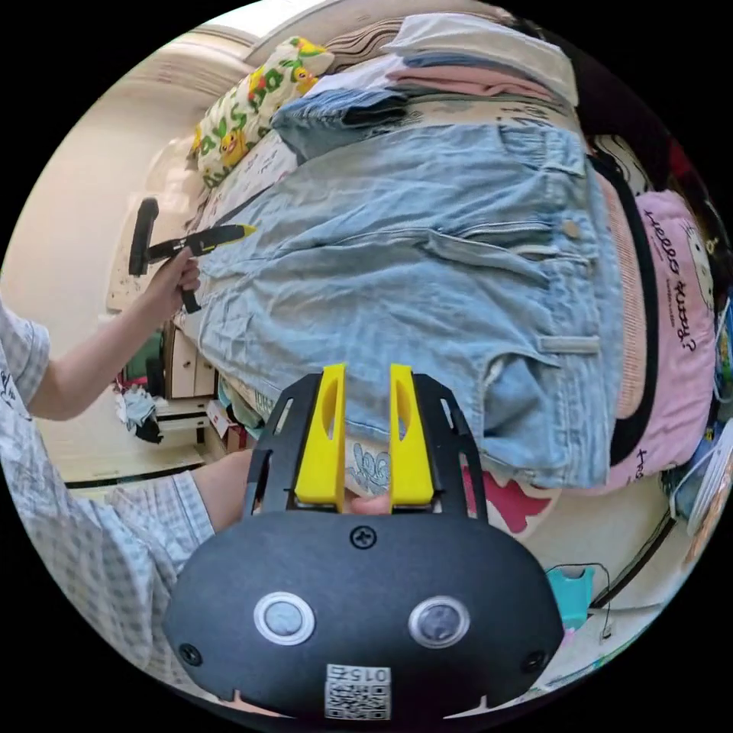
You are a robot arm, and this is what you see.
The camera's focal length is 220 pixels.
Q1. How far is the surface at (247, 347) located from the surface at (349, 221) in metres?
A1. Approximately 0.320 m

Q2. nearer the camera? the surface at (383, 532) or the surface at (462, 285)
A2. The surface at (383, 532)

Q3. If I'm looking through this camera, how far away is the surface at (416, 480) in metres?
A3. Approximately 0.063 m

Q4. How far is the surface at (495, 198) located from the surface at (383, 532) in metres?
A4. Approximately 0.274 m

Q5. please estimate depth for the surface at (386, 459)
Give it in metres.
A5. Approximately 0.247 m

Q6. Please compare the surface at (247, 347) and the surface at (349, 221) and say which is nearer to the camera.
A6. The surface at (349, 221)

